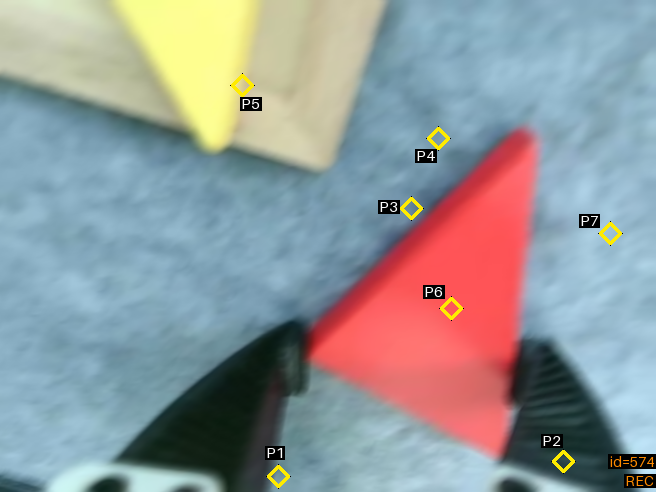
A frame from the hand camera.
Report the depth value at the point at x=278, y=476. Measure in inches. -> around 5.8 in
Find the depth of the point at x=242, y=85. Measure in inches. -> around 2.8 in
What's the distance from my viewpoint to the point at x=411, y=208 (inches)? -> around 3.7 in
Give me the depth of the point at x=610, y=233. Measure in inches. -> around 3.7 in
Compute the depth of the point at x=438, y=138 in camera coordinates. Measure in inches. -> around 3.4 in
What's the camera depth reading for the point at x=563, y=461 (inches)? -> around 3.1 in
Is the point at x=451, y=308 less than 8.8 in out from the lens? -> yes
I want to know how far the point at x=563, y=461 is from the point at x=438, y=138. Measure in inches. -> around 2.4 in
